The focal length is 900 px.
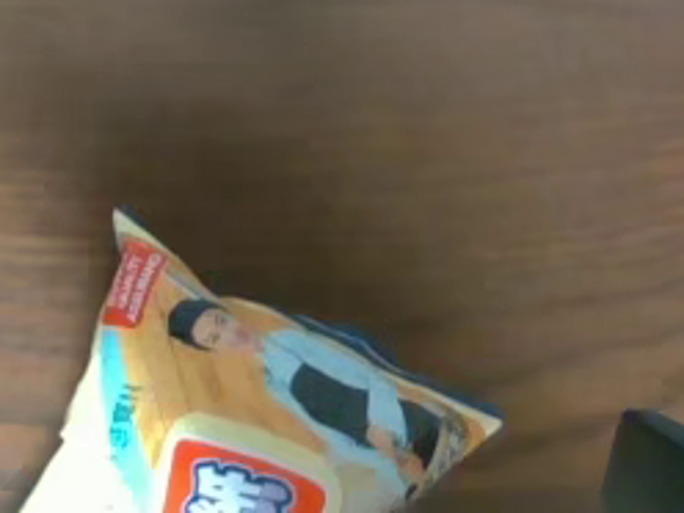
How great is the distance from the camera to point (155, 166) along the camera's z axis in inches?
12.76

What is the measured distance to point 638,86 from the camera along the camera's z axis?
40.8cm

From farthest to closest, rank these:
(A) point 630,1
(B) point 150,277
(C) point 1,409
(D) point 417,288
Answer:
1. (A) point 630,1
2. (D) point 417,288
3. (C) point 1,409
4. (B) point 150,277

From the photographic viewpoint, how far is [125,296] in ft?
0.852

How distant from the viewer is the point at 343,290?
33.7 centimetres

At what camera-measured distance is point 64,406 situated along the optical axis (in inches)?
11.47

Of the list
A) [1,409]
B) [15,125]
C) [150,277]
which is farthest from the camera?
[15,125]

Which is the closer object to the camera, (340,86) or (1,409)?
(1,409)

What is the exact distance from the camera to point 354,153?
1.161 ft

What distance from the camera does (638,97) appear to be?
406 millimetres

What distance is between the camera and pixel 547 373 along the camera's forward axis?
356mm

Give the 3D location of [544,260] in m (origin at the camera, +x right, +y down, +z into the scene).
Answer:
(0.074, 0.001, 0.369)

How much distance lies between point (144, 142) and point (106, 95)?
2.4 cm

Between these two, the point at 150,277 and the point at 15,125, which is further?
the point at 15,125

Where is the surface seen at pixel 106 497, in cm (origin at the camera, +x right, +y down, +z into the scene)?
(-6.5, 6.7, 24.4)

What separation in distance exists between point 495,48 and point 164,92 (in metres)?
0.142

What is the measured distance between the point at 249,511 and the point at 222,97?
0.172 metres

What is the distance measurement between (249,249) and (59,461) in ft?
0.343

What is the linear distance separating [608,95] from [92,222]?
8.74 inches

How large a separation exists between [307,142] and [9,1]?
0.418 ft

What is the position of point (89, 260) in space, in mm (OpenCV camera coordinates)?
(-88, 2, 306)

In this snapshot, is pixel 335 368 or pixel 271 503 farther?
pixel 335 368

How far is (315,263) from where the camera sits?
33.6 centimetres
